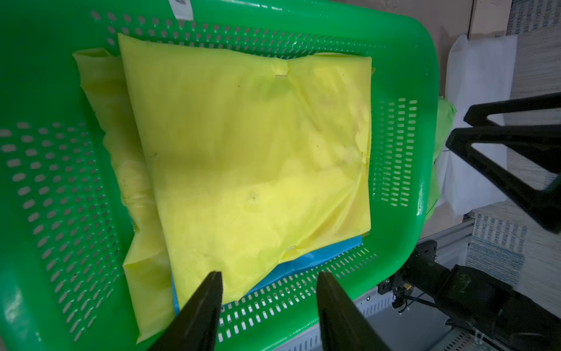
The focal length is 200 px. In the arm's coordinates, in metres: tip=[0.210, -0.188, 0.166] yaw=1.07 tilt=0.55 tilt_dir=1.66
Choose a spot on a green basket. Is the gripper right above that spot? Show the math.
Green basket: pixel (67, 232)
Spot straight below the gripper: (233, 222)
Gap right in the image ≈ -0.106 m
Gap up in the image ≈ 0.007 m, ignoring height (the point only appears below the landing spot because of the viewpoint)
Image right, in the arm's axes = (cos(yaw), sin(yaw)) = (cos(1.07), sin(1.07)) = (0.480, 0.877)
Image up, in the arm's axes = (-sin(yaw), cos(yaw)) = (-0.877, 0.480)
Move = gap right * image right + gap up * image up = -0.106 * (0.480, 0.877) + 0.007 * (-0.877, 0.480) = (-0.057, -0.090) m
Target = tip + move = (0.210, -0.188) + (-0.057, -0.090) = (0.153, -0.278) m
Distance to move = sqrt((-0.057)^2 + (-0.090)^2) = 0.107 m
Lined up (within 0.02 m)? 0.107 >= 0.02, so no
